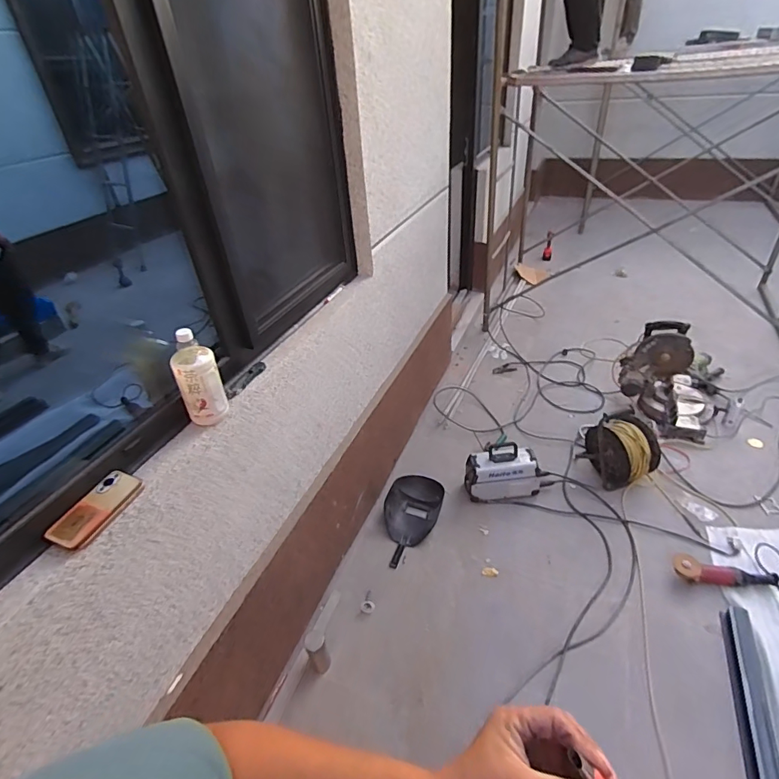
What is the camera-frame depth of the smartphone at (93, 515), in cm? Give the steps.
Edges: (57, 545), (134, 476)
Physical size across the view ≈ 19.5 cm
Apparent size = sqrt((134 - 57)^2 + (545 - 476)^2) = 103 px
Focal length ≈ 450 px
Distance from the camera = focal length * physical size / apparent size = 450 * 19.5 / 103 = 85.2 cm
